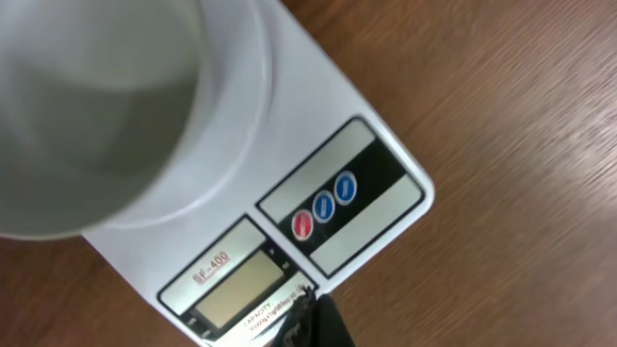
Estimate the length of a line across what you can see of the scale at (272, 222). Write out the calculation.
Real size ≈ 15.2 cm
Edge pixels: (121, 274), (346, 80)
Apparent size = √((346 − 121)² + (274 − 80)²) = 297 px
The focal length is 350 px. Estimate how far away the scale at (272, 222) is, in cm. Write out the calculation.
Depth = focal length × real size ÷ apparent size = 350 × 15.2 ÷ 297 = 17.9 cm
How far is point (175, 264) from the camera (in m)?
0.179
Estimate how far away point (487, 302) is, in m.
0.198
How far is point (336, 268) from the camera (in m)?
0.183
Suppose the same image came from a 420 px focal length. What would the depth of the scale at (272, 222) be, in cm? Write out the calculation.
Depth = focal length × real size ÷ apparent size = 420 × 15.2 ÷ 297 = 21.5 cm
